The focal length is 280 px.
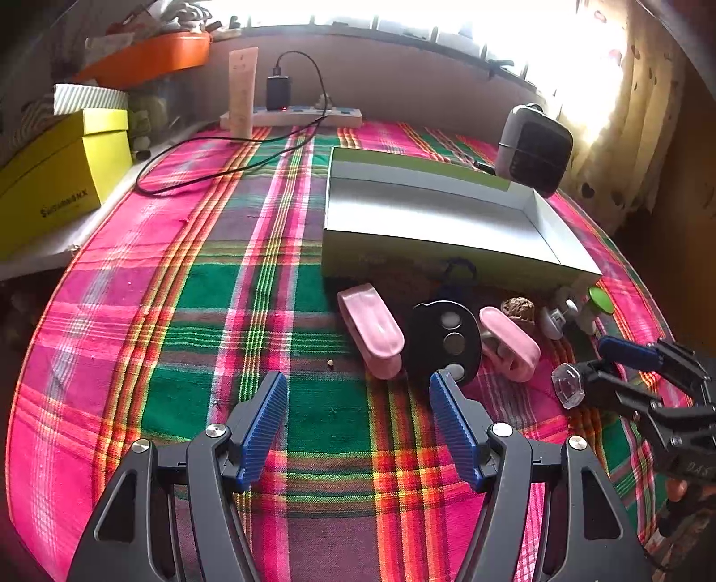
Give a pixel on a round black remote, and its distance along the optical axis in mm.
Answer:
[448, 340], 128 mm

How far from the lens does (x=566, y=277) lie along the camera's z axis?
0.568ft

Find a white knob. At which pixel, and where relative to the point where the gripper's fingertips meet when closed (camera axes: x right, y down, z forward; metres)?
(555, 316), offset (0.136, -0.027, 0.024)

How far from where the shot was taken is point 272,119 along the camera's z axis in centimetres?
38.2

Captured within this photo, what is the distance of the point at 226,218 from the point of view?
200 mm

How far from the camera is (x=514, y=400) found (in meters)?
0.13

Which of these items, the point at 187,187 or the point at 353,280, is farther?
the point at 187,187

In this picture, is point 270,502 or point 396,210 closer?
point 270,502

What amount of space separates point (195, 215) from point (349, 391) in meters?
0.20

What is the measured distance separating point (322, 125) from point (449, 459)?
19.22 inches

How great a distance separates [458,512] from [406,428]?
50 mm

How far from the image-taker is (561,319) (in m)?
0.15

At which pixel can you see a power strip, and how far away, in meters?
(291, 117), 0.382 meters

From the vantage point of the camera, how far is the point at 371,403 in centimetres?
12.4

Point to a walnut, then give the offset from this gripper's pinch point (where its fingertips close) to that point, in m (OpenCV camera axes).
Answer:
(519, 309), offset (0.094, -0.032, 0.010)

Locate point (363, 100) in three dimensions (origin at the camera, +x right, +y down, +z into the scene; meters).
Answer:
(0.013, -0.458, 0.499)

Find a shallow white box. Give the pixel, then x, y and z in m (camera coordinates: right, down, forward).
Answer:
[430, 215], at (0.065, -0.080, 0.235)

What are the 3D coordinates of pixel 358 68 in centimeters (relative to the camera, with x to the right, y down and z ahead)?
(0.1, -51.6, 44.0)

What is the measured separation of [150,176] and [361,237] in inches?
12.11

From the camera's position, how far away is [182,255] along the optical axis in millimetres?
169

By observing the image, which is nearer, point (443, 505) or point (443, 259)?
point (443, 505)

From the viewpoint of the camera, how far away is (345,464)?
0.10 metres

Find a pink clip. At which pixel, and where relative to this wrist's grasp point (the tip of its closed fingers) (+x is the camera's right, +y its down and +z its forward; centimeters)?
(372, 331), offset (0.7, -2.2, -0.7)
